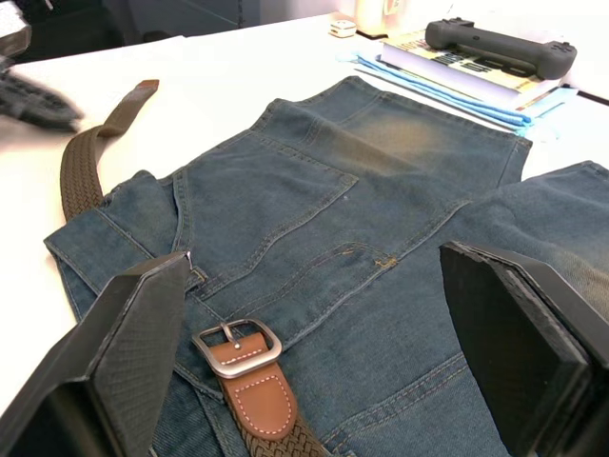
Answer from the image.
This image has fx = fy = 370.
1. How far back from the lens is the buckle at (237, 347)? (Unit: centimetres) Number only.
20.8
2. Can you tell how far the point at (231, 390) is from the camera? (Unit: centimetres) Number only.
19.0
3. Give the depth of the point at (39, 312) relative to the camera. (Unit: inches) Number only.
9.8
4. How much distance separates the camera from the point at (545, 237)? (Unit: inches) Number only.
11.9
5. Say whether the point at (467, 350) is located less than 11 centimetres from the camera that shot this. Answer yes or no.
yes
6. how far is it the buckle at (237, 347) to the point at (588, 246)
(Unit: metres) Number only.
0.289
